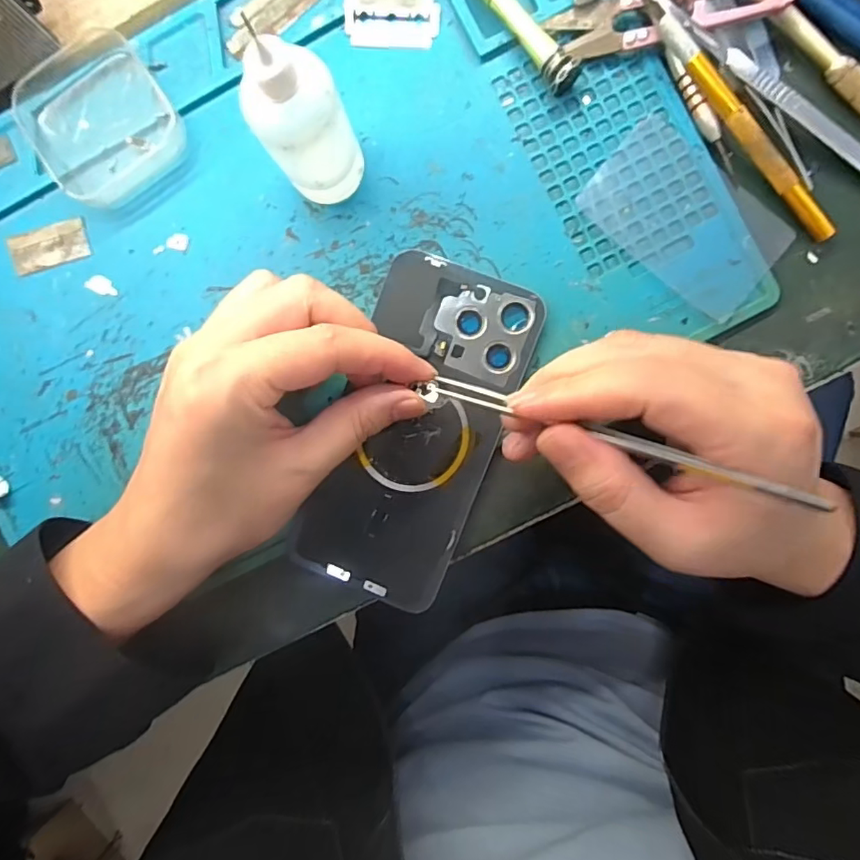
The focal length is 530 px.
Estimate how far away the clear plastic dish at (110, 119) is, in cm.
24.6
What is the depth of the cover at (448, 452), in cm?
24.9
